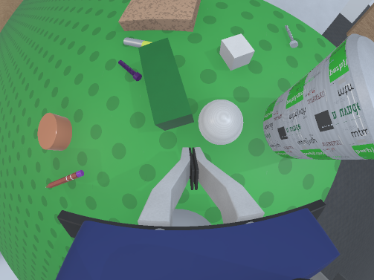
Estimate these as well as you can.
Work out whether the battery at pixel (135,42) or the cube at pixel (236,51) is the more distant one.
Options: the battery | the cube

the battery

Which of the two, the bolt at pixel (135,74) or the ball at pixel (220,122), is further from the camera?
Options: the ball | the bolt

the bolt

How much farther from the viewer is the pencil at pixel (66,179) than the block at pixel (164,86)?
Options: 1.3 inches | 0.6 inches

1.3 inches

Could you tell me how far apart the cube at pixel (236,51) and the ball at pixel (220,122) really are?
Options: 3.1 inches | 6.5 inches | 1.5 inches

3.1 inches

